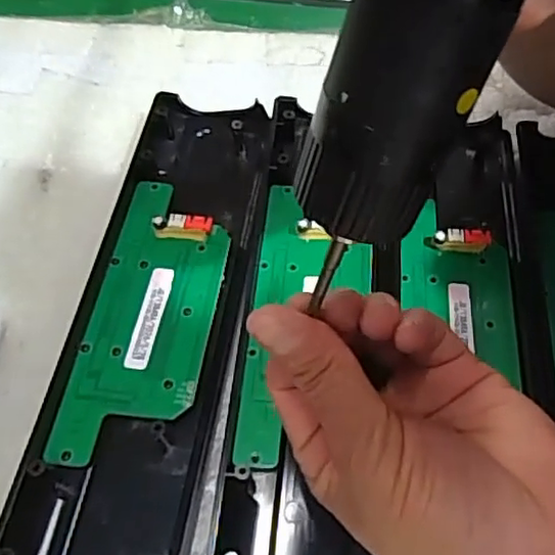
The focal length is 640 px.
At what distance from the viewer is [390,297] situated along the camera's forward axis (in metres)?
0.190

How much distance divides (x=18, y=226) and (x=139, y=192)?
63mm

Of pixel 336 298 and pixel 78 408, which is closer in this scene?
pixel 336 298

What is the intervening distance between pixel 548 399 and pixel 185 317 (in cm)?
16.6

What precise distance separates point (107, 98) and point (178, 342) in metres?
0.167

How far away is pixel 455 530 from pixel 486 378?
0.057 meters

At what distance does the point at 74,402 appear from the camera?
11.34 inches

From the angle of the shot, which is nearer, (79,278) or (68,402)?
(68,402)

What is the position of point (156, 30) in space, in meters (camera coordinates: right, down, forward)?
(-0.077, -0.160, 0.406)

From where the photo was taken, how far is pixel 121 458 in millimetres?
283

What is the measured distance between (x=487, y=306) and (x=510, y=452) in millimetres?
115

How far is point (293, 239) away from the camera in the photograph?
0.318 meters

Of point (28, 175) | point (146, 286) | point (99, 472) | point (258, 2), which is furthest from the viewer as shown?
point (258, 2)

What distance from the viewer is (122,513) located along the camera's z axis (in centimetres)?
27.5

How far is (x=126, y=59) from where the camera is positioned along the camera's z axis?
1.300 feet

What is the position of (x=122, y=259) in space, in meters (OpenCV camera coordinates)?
(-0.074, -0.010, 0.319)

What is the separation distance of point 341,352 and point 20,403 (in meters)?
0.169

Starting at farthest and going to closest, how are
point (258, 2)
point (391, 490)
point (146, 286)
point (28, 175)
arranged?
point (258, 2) → point (28, 175) → point (146, 286) → point (391, 490)

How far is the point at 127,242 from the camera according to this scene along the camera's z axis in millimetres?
323

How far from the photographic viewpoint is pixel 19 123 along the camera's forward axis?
371 mm

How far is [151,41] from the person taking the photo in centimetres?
40.2

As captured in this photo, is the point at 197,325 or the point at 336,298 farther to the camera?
the point at 197,325

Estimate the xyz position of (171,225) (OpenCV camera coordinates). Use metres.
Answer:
(-0.052, -0.026, 0.320)
